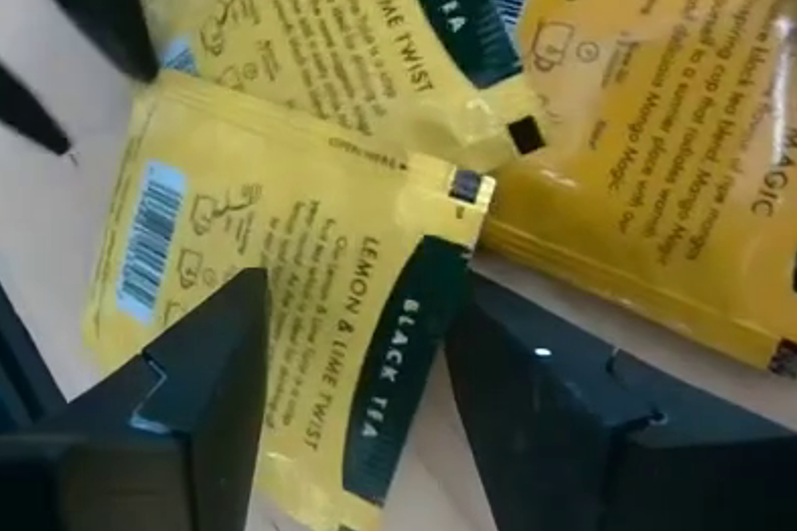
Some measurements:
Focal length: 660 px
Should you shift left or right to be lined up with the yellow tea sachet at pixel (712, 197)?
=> Easy: right.
